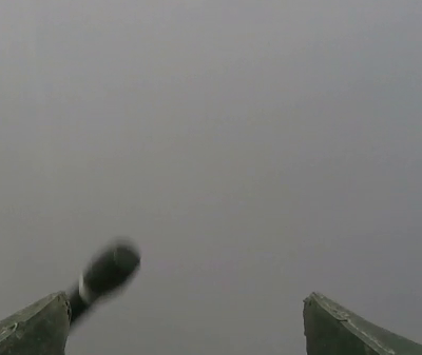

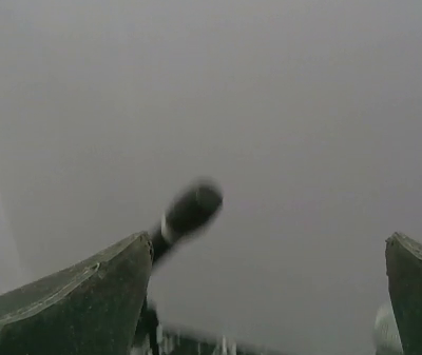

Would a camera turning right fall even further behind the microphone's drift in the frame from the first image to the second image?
no
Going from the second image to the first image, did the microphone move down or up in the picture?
down
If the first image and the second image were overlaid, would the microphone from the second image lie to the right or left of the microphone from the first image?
right
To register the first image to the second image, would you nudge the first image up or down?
up
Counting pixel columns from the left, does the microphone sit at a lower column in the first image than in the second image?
yes
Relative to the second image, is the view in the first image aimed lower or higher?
higher
